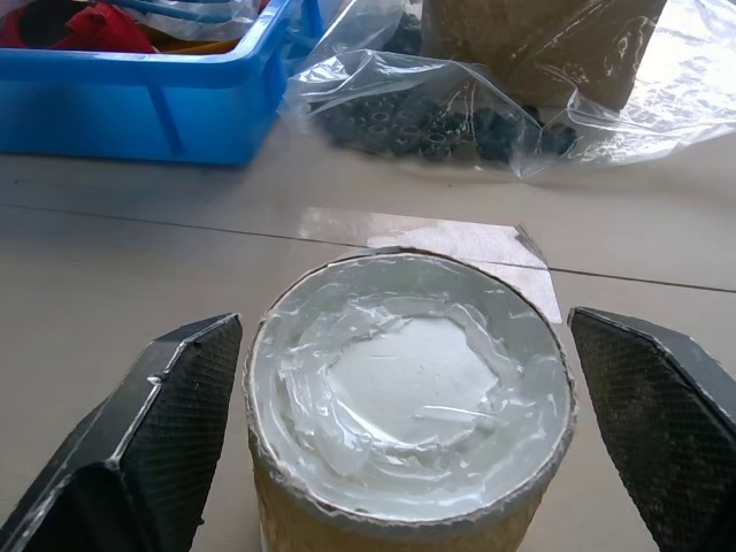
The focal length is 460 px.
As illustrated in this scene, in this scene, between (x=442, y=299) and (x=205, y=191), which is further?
(x=205, y=191)

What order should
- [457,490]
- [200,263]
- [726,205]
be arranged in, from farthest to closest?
[726,205] → [200,263] → [457,490]

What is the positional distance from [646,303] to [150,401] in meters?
0.198

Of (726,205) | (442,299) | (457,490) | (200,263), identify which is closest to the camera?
(457,490)

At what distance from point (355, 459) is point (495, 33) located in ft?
0.904

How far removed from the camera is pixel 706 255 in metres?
0.210

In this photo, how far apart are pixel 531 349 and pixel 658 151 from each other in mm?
235

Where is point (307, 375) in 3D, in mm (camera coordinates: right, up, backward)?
(-9, -16, -75)

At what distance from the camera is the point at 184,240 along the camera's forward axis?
217 millimetres

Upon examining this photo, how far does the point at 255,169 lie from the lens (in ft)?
0.840

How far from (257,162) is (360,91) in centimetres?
7.4

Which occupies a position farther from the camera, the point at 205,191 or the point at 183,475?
the point at 205,191

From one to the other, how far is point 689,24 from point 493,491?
0.372m

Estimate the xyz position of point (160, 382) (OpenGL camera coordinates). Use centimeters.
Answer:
(-3.0, -1.6, -6.6)

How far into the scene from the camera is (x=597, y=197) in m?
0.241

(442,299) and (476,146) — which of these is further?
(476,146)

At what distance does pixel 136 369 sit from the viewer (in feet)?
0.227

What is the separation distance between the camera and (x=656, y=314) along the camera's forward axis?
187 mm

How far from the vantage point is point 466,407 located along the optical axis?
0.238 ft

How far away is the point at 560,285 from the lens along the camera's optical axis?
198 mm

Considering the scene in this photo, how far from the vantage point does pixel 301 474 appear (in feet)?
0.214

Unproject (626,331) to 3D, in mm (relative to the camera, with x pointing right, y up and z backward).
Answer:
(47, -10, -80)

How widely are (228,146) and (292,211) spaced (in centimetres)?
4.9
